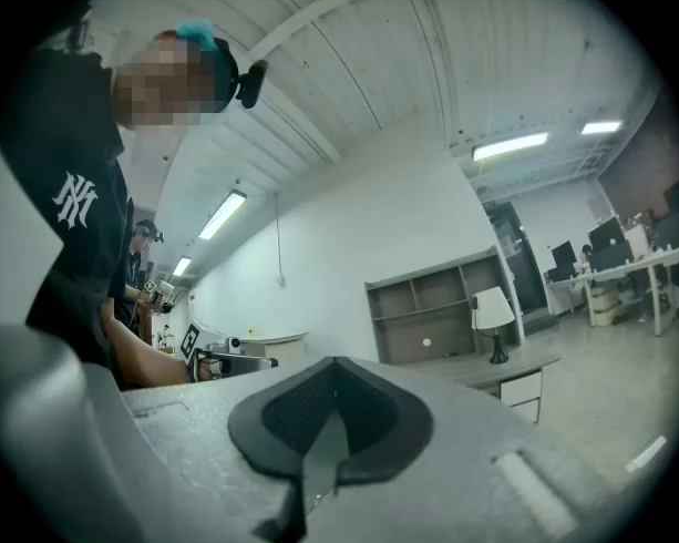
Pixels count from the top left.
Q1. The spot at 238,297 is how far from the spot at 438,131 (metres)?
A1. 3.43 meters.

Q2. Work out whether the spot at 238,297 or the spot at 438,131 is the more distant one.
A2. The spot at 238,297.

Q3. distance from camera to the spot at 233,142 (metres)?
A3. 1.24 meters.

